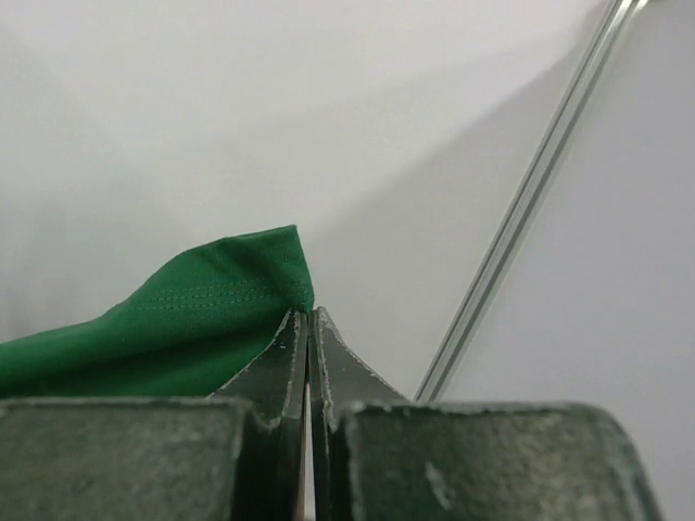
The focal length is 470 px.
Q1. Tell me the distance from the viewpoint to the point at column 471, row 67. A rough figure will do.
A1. 66 centimetres

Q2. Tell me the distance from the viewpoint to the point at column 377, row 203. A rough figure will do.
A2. 70 centimetres

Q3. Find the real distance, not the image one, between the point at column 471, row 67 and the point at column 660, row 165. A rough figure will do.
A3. 26 centimetres

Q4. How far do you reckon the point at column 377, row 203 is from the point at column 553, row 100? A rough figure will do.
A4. 28 centimetres

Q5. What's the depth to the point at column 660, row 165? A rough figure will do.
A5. 59 centimetres

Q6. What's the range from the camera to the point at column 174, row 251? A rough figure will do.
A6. 70 centimetres

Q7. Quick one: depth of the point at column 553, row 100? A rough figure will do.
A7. 68 centimetres

